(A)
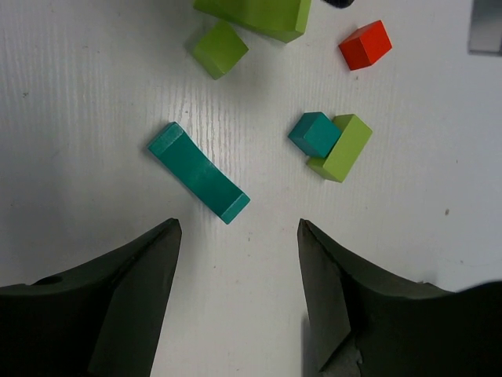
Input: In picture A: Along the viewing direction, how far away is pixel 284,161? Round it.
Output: 10 inches
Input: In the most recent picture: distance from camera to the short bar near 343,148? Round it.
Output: 9 inches
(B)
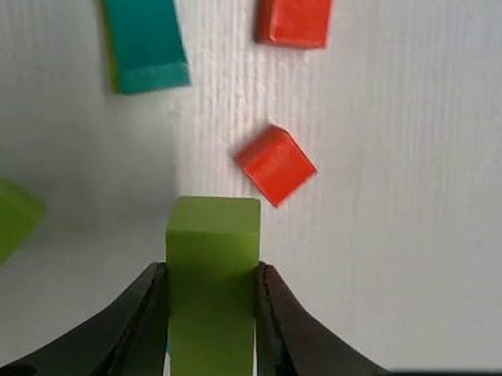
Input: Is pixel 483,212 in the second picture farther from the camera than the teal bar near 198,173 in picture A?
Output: Yes
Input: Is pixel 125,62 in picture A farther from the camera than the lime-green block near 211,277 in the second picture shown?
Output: Yes
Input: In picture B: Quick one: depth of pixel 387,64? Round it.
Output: 10 inches
